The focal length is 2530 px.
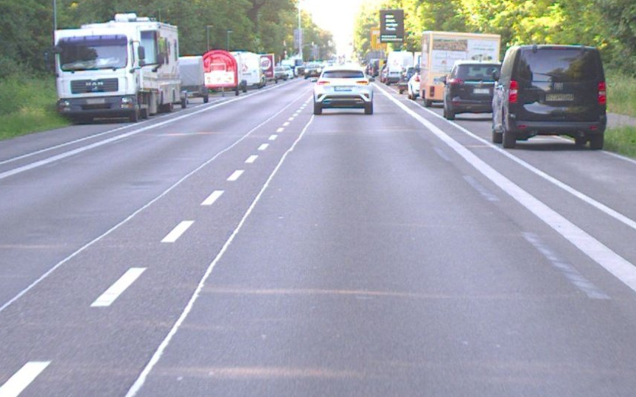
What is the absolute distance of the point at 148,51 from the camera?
73.5m

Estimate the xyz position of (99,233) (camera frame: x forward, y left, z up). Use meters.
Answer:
(23.07, 1.99, -0.32)

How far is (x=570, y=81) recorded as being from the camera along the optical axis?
149 ft

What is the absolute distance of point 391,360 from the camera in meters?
12.9

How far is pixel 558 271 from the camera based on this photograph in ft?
61.1

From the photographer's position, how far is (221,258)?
19.8 meters

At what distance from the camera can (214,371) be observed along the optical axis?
12.5 metres

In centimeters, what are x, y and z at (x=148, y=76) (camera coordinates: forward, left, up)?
(7335, 493, 352)

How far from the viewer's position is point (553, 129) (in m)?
45.7

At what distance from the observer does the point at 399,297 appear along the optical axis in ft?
53.6

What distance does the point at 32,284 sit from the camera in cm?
1778

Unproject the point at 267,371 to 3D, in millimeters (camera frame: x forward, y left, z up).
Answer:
(12543, 246, -849)
